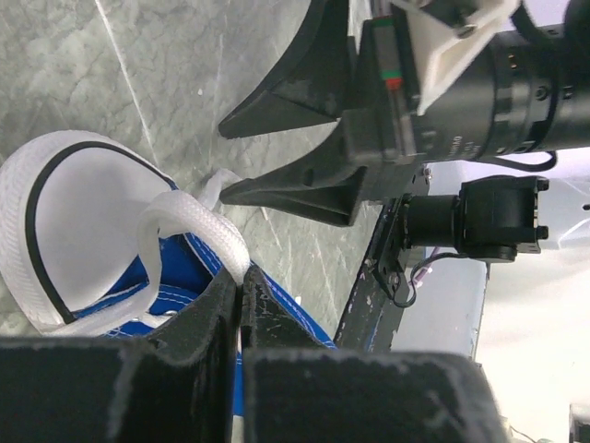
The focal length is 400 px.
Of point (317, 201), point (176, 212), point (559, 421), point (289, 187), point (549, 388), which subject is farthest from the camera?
point (559, 421)

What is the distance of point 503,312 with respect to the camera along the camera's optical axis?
1.589 m

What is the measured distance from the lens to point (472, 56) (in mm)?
145

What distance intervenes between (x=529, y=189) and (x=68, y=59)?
1.359 ft

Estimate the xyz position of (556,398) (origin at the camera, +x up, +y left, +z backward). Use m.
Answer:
(-0.877, -1.292, -2.074)

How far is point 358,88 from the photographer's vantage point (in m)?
0.191

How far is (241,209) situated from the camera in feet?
0.902

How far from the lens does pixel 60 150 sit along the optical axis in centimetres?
14.1

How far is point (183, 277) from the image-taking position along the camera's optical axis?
0.607ft

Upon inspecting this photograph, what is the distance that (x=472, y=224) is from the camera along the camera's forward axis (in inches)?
17.17

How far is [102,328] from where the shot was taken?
0.159 m

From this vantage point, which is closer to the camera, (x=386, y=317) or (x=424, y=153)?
(x=424, y=153)

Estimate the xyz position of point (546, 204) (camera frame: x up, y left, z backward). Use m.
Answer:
(0.016, -0.241, -0.403)

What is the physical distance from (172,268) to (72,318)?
48 mm

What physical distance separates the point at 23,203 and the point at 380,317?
1.299 ft

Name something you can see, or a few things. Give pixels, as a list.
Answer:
- flat white lace (193, 221)

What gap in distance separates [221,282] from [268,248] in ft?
0.601

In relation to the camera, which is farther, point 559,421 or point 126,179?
point 559,421
